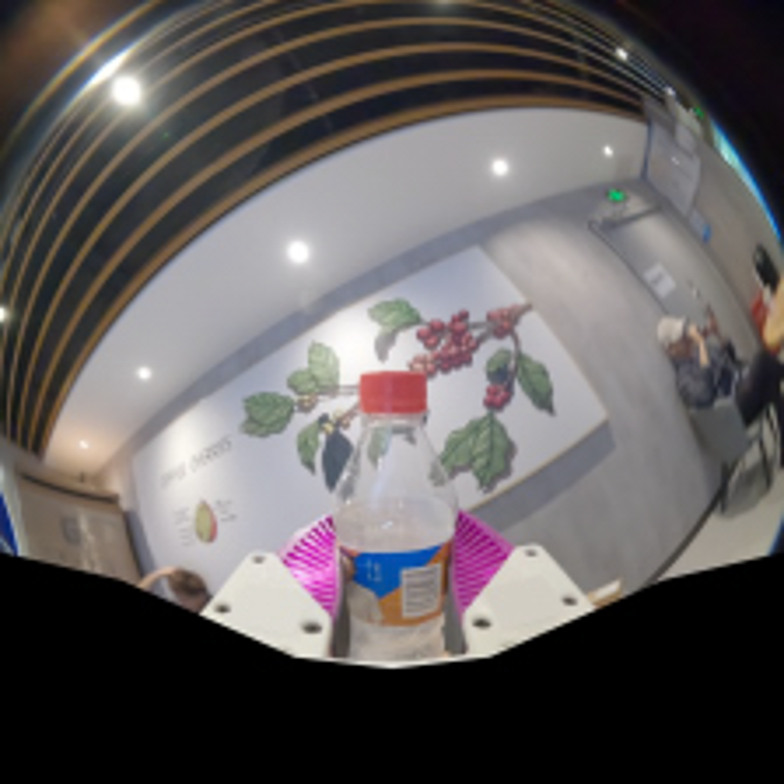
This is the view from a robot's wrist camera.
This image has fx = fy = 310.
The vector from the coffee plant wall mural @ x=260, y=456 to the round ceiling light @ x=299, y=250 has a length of 1.14m.
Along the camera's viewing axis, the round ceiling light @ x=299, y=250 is 1.50m out.
